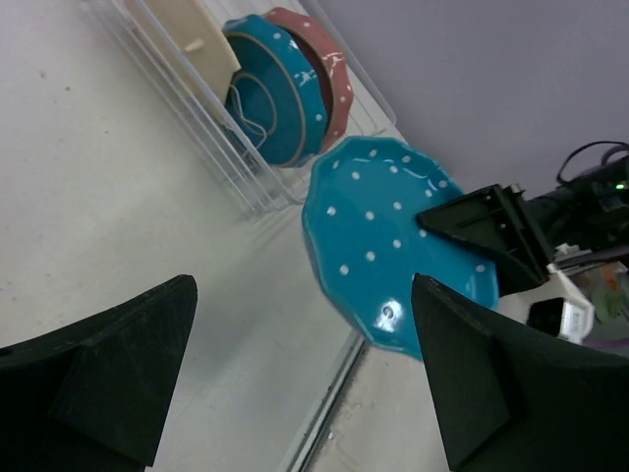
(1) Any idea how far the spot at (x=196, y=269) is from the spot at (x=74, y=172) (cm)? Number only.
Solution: 17
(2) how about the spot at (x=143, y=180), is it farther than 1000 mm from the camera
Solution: nope
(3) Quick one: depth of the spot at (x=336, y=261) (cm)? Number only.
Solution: 28
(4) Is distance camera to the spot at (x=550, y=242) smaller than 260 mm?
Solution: nope
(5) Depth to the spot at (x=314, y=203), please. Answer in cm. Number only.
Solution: 29
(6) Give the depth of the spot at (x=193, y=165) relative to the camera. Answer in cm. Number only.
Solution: 52
